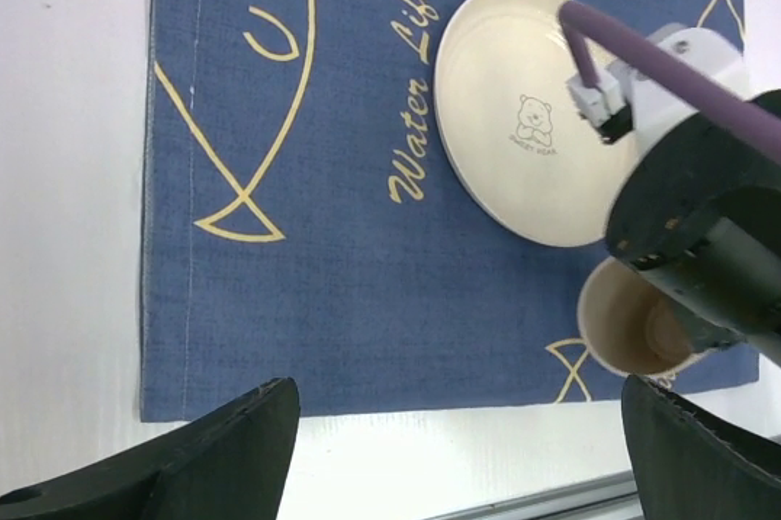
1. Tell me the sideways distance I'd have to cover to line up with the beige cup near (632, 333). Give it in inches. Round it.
Right 5 inches
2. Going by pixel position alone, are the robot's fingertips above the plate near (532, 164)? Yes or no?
No
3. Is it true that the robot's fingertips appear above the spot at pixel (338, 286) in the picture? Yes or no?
No
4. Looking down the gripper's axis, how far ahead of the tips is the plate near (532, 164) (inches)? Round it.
11 inches
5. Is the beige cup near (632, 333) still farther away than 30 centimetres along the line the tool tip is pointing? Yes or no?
No
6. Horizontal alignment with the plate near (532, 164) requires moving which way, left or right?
Right
